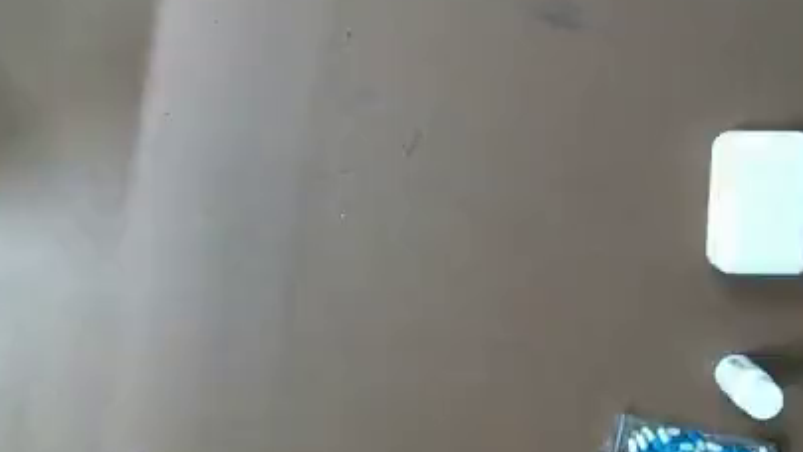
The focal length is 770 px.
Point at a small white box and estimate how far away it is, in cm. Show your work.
Pixel: (764, 171)
Edges: (761, 273), (767, 131)
Apparent span = √((767 - 761)² + (273 - 131)²) = 142 px
Real span ≈ 10.7 cm
Depth = focal length · real span / apparent span = 770 · 10.7 / 142 = 58.0 cm
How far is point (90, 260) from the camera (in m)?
0.614
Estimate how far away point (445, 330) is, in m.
0.618
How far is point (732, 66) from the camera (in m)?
0.590
